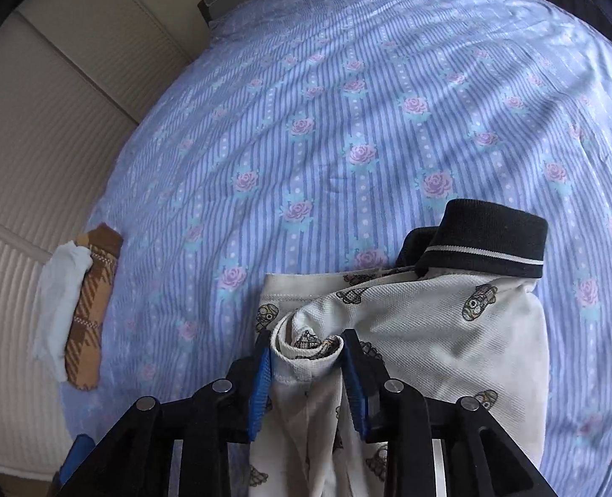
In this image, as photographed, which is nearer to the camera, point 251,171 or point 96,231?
point 251,171

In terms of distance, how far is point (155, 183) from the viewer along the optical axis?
331 mm

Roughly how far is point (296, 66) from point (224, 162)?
0.612 feet

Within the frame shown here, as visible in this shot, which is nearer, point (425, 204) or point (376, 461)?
point (376, 461)

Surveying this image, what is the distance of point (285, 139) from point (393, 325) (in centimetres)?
18.6

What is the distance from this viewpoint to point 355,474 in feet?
0.294

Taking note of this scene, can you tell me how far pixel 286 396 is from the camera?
0.376ft

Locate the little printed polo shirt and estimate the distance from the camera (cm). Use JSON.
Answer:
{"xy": [450, 327], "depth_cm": 9.9}

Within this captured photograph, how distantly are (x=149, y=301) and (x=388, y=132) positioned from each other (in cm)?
27.5

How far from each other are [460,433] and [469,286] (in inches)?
2.61

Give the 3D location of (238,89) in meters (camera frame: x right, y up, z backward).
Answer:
(-0.110, 0.263, -0.358)

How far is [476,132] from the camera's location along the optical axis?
0.157 m

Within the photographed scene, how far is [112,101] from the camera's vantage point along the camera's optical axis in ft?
3.185

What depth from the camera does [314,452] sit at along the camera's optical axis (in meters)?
0.101

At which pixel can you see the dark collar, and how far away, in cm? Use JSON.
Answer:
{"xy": [488, 239], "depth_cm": 9.2}

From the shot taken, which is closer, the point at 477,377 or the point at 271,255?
the point at 477,377

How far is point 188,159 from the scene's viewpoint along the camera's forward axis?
0.308 meters

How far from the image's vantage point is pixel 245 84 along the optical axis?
357 mm

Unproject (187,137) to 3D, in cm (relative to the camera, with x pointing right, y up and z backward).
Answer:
(-18.1, 17.3, -34.5)
